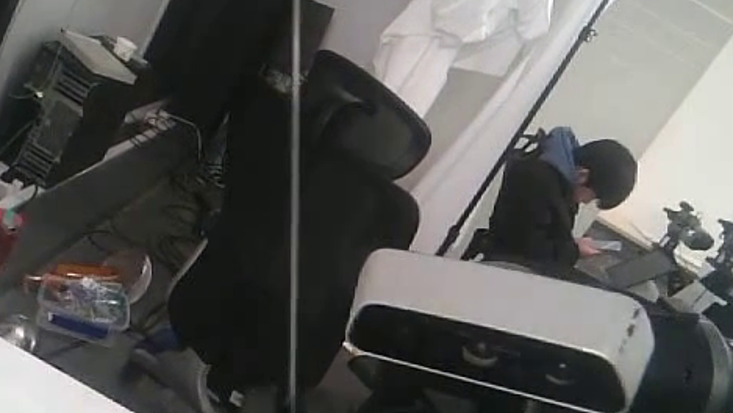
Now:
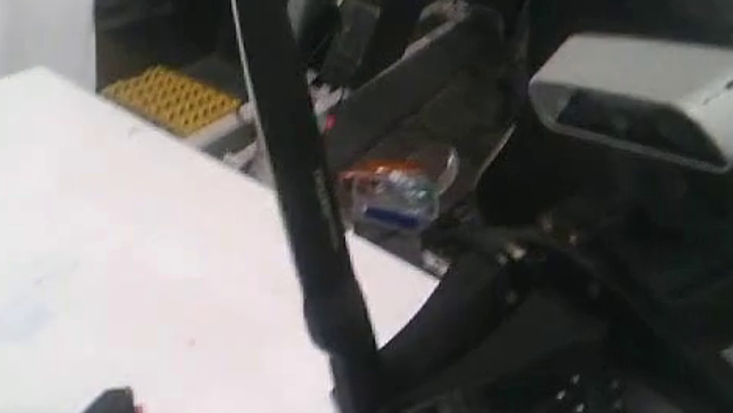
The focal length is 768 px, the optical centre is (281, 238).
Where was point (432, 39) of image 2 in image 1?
[133, 145]
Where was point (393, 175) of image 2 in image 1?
[83, 281]
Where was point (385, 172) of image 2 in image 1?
[75, 278]
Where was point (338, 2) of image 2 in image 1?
[38, 95]
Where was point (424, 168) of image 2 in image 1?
[117, 275]
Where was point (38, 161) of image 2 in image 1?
out of view
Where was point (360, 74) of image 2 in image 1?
[56, 172]
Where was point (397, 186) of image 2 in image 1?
[88, 293]
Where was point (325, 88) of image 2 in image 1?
[17, 183]
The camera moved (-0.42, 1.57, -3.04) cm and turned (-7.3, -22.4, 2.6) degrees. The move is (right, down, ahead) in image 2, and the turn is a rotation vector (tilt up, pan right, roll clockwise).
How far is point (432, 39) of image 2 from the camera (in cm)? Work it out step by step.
Match in image 1: (133, 145)
Lens distortion: small
Without the rotation = (133, 145) rotated by (7.3, 22.4, -2.6) degrees = (431, 42)
Shift in y = 42 - 39 = 3 px, too small to triangulate
Depth ≈ 360.1 cm
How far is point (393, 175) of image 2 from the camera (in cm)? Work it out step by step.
Match in image 1: (83, 281)
Lens distortion: small
Without the rotation = (83, 281) rotated by (7.3, 22.4, -2.6) degrees = (388, 184)
Shift in y = 184 - 175 = 9 px, too small to triangulate
Depth ≈ 232.4 cm
